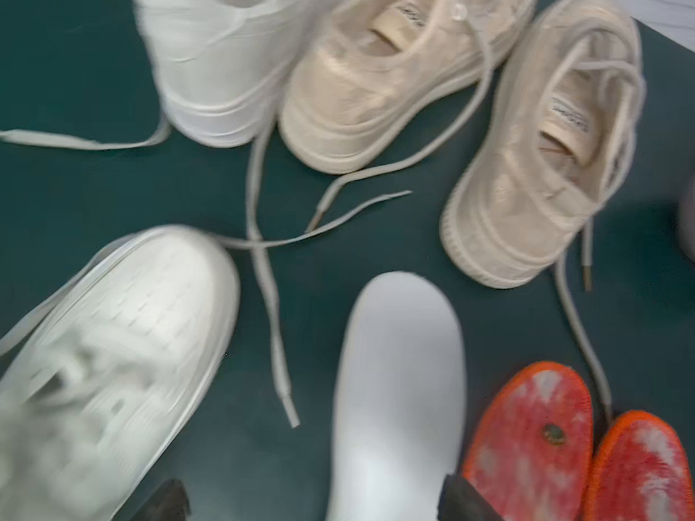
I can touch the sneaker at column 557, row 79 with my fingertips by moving 6 inches right, 4 inches up and 8 inches forward.
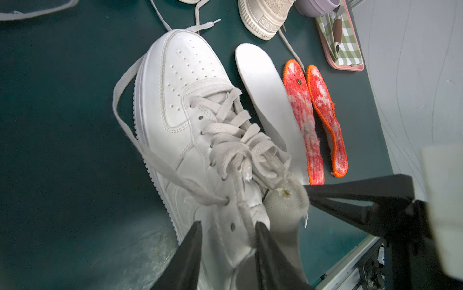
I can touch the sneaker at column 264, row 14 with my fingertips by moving 2 inches right, 5 inches up and 9 inches forward.
